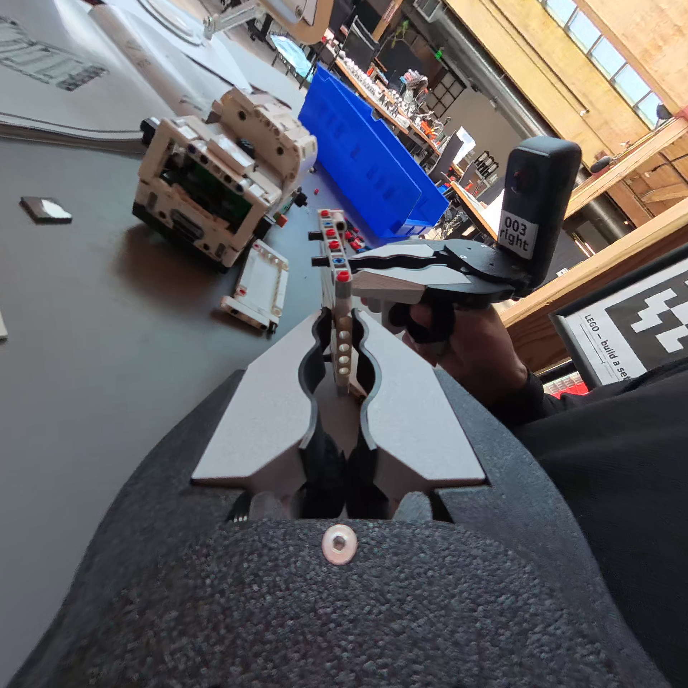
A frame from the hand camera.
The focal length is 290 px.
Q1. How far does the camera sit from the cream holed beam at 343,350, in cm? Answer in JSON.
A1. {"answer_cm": 13.8}

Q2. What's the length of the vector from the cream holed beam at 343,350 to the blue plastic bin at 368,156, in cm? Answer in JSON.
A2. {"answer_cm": 46.5}

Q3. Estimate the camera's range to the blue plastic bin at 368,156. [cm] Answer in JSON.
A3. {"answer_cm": 47.9}

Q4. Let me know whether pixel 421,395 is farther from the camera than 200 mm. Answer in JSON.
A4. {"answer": false}

